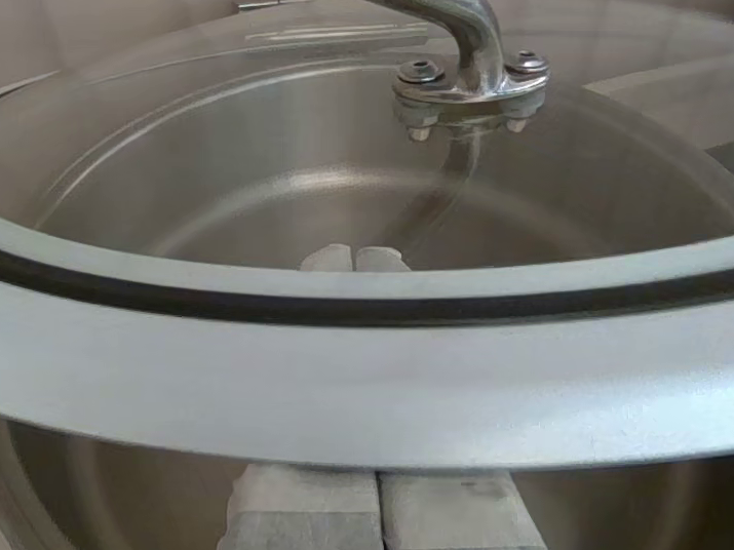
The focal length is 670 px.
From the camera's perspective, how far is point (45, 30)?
374mm

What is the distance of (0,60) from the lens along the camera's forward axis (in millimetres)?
370

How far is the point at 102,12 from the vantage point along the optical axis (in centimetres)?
38.3

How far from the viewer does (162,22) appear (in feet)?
1.31
